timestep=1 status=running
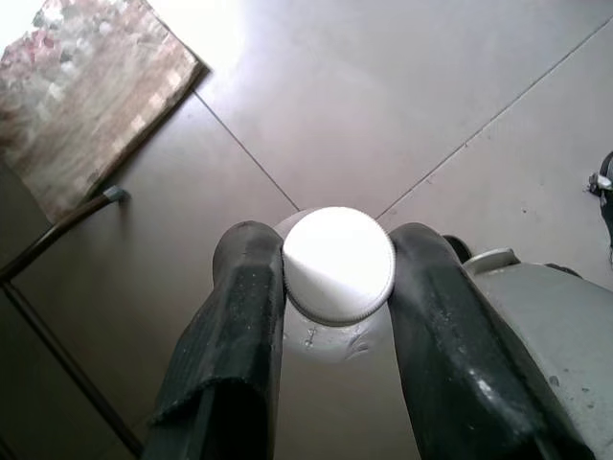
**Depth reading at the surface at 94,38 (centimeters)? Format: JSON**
{"estimate_cm": 67.0}

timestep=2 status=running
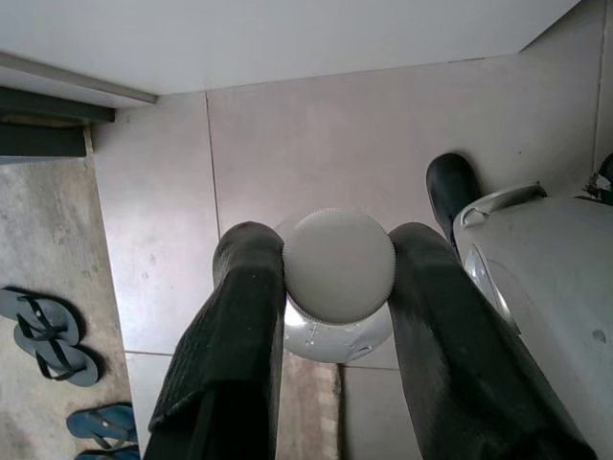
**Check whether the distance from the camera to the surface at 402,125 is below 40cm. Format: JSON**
{"estimate": false}

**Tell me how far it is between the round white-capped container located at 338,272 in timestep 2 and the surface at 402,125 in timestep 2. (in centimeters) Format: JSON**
{"estimate_cm": 55.9}

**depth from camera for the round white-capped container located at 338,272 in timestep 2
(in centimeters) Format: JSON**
{"estimate_cm": 8.6}

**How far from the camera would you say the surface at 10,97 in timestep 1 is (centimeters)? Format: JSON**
{"estimate_cm": 72.5}

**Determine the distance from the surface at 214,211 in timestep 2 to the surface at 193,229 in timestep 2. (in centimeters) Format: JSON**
{"estimate_cm": 5.9}

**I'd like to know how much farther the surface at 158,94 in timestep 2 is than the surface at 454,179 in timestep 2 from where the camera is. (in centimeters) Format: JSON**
{"estimate_cm": 9.7}

